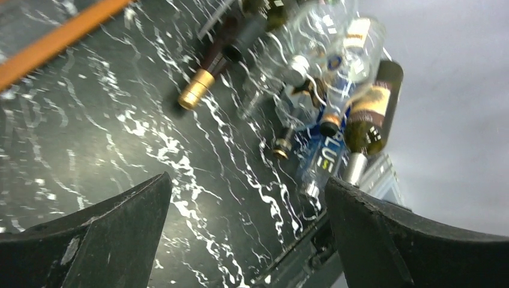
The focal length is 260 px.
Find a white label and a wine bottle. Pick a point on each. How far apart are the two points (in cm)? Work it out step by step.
White label: at (359, 26), depth: about 45.1 cm
Wine bottle: at (373, 108), depth: about 44.6 cm
Offset across the image: about 14.6 cm
Depth offset = 45.1 - 44.6 = 0.5 cm
Distance = sqrt(offset across the image^2 + depth offset^2) = sqrt(14.6^2 + 0.5^2) = 14.6 cm
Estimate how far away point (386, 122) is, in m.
0.440
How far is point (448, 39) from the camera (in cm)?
53.5
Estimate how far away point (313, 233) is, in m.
0.546
